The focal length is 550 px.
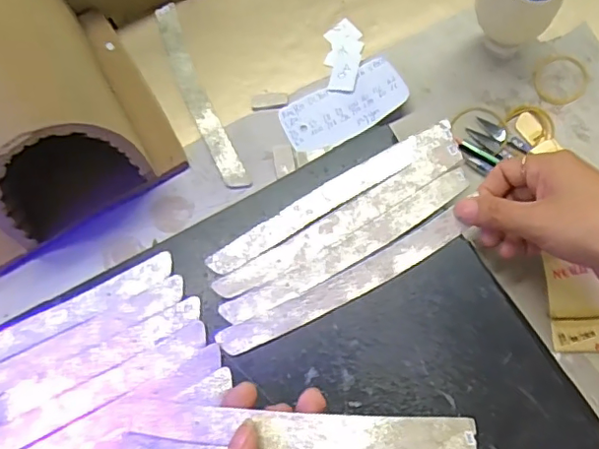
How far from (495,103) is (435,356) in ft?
0.722

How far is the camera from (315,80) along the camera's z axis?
0.460 metres

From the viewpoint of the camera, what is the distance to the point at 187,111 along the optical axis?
1.520 ft

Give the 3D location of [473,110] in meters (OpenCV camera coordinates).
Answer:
(0.141, -0.092, 0.437)

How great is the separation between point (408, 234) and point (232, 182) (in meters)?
0.152

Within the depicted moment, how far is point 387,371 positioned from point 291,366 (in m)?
0.061

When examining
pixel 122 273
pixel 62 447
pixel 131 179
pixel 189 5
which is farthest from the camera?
pixel 189 5

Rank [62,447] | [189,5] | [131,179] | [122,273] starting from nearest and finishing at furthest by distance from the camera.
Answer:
[62,447], [122,273], [131,179], [189,5]

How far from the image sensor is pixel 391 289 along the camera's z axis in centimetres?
35.5

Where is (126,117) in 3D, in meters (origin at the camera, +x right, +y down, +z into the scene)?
(-0.136, -0.085, 0.446)

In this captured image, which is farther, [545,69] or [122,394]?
[545,69]

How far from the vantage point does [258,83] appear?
1.532 feet

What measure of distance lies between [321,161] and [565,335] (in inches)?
8.32

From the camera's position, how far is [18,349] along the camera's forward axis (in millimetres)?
367

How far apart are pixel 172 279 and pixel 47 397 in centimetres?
10.3

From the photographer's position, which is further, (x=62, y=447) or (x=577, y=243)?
(x=62, y=447)

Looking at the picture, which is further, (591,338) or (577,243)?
(591,338)

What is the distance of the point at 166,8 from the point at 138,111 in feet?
0.368

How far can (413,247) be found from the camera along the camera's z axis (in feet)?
1.183

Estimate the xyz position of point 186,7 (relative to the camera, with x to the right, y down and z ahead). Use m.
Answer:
(-0.100, -0.194, 0.499)

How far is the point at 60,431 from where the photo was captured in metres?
0.348

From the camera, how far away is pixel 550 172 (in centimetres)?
32.6

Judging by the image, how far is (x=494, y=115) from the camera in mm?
434
